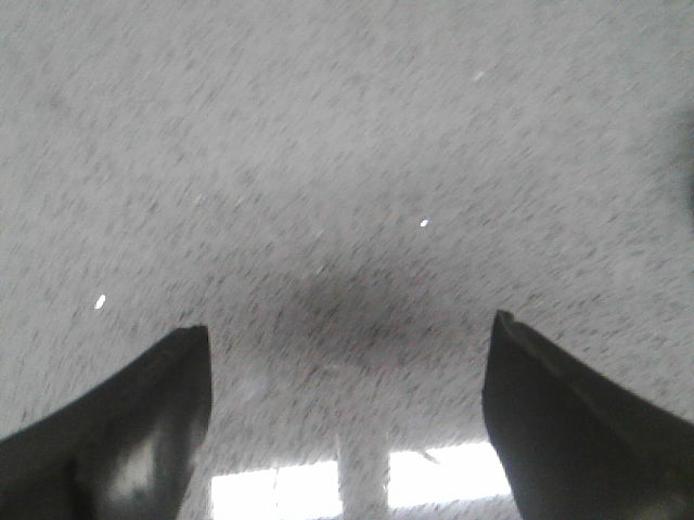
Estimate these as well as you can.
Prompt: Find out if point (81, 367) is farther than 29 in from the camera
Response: no

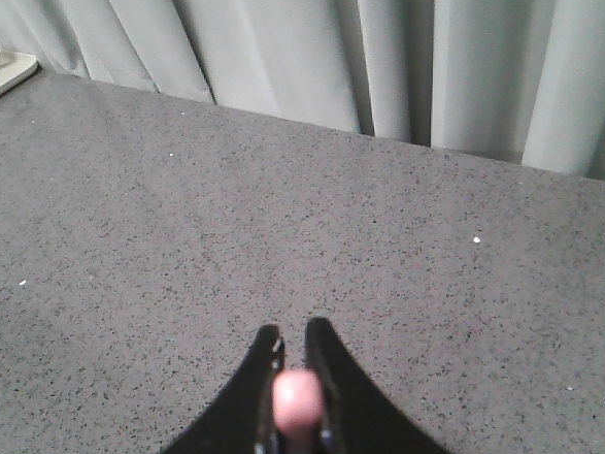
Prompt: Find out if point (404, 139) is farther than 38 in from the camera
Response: no

